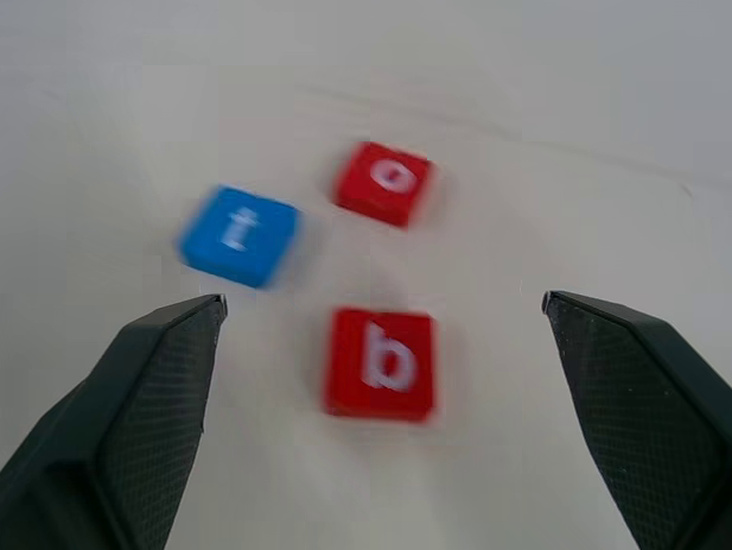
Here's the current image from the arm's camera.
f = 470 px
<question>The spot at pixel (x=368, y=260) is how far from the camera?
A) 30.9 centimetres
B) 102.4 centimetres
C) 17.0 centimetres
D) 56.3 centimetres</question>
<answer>C) 17.0 centimetres</answer>
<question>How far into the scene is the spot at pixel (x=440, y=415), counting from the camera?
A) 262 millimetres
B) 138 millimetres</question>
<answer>B) 138 millimetres</answer>
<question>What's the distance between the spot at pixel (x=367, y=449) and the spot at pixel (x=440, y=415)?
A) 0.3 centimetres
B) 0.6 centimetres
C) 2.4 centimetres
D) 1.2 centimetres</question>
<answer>C) 2.4 centimetres</answer>
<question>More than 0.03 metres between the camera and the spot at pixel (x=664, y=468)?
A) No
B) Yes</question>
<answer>B) Yes</answer>
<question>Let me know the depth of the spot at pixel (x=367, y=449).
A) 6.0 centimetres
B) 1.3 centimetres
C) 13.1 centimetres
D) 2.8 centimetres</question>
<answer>C) 13.1 centimetres</answer>
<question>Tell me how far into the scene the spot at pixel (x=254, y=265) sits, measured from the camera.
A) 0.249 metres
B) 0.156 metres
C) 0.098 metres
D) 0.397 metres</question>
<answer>B) 0.156 metres</answer>
